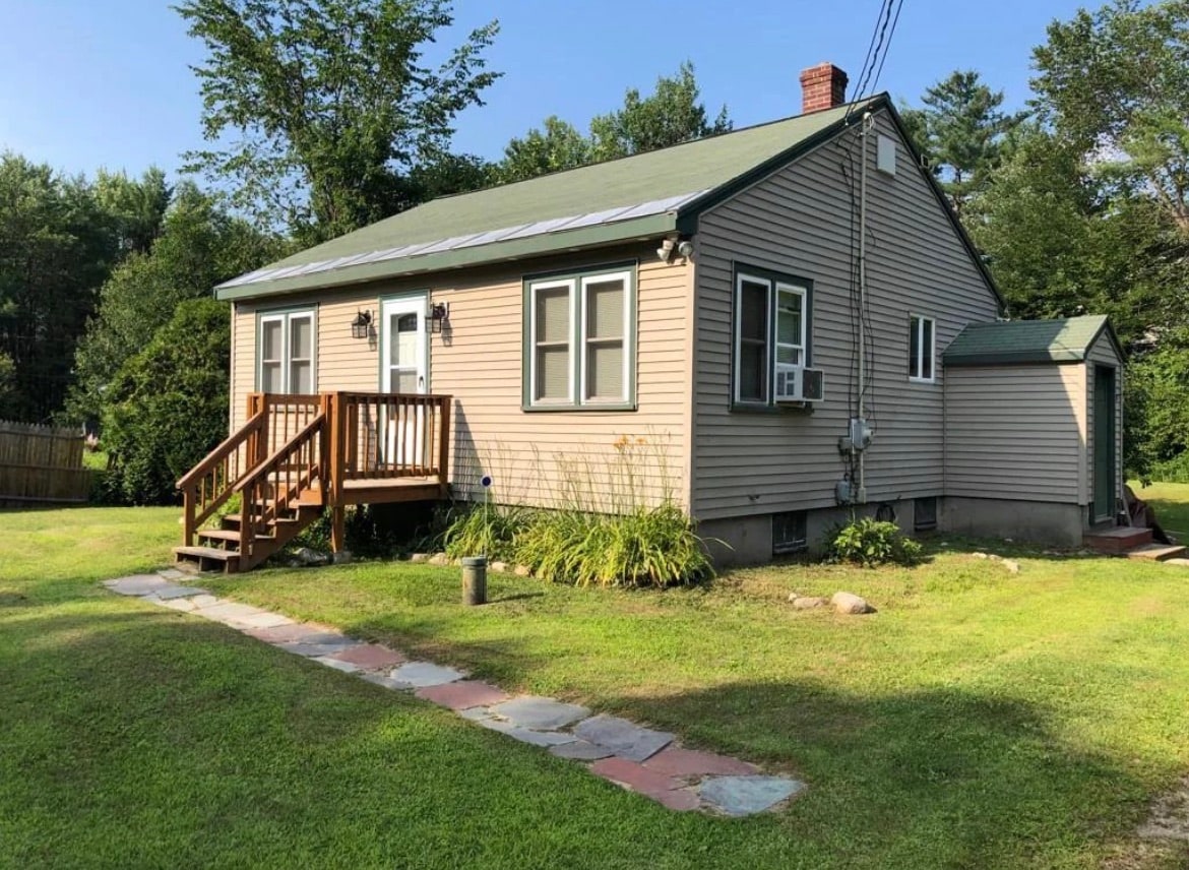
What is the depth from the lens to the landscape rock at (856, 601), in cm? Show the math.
Edges: (830, 601), (875, 609)
Physical size across the line of sight ≈ 35.8 cm
Size in the image = √((875 − 830)² + (609 − 601)²) = 46 px
Focal length ≈ 880 px
Depth = focal length × physical size ÷ size in the image = 880 × 35.8 ÷ 46 = 684.9 cm
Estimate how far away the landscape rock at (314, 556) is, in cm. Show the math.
Edges: (294, 556), (329, 555)
Physical size across the line of sight ≈ 36.1 cm
Size in the image = √((329 − 294)² + (556 − 555)²) = 35 px
Depth = focal length × physical size ÷ size in the image = 880 × 36.1 ÷ 35 = 907.7 cm
